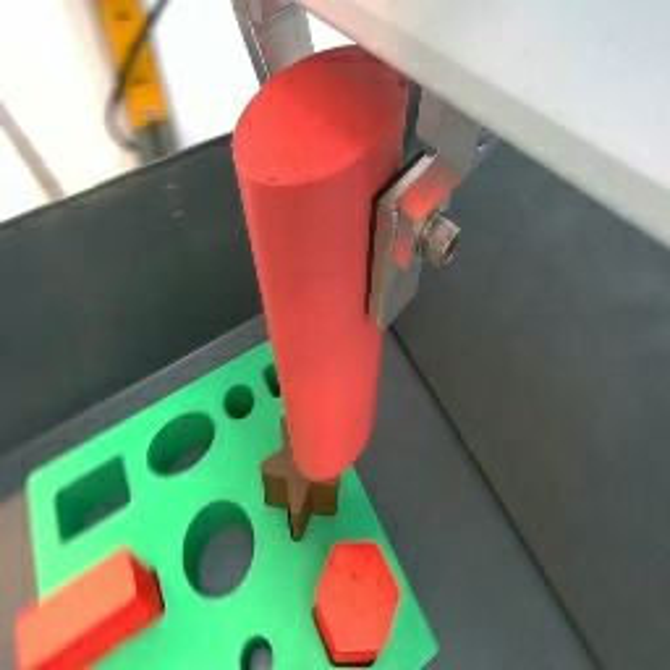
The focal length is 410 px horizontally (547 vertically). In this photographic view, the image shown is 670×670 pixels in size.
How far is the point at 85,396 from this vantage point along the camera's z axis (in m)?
0.389

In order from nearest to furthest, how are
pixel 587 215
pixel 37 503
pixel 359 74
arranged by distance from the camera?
pixel 359 74, pixel 37 503, pixel 587 215

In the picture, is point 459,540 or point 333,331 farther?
point 459,540

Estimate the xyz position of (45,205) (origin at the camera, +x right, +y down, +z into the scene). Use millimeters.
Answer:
(-218, -75, 313)

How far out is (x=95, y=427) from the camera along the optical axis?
0.389 metres

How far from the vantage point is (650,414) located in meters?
0.301

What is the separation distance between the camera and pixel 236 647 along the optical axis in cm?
27.1

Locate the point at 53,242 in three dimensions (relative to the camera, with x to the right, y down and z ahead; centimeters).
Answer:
(-21.9, -5.6, 32.4)

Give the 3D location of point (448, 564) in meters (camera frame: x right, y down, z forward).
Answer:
(0.104, 0.147, 0.348)

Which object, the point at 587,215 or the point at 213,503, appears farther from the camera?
the point at 587,215

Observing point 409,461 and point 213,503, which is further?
point 409,461

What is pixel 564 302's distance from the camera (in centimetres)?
34.3

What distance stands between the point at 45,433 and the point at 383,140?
412 millimetres

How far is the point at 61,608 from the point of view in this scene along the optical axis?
23.1 cm

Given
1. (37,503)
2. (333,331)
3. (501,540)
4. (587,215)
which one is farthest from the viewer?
(501,540)

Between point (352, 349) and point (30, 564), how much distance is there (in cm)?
34.4

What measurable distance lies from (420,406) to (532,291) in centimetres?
13.3

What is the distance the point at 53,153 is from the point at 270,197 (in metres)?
0.359

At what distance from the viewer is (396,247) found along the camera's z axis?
119 mm

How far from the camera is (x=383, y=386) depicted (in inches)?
16.65

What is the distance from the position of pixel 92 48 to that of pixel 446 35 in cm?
37.0

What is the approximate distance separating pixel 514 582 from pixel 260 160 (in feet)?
1.153

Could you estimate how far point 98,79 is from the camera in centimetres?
35.3
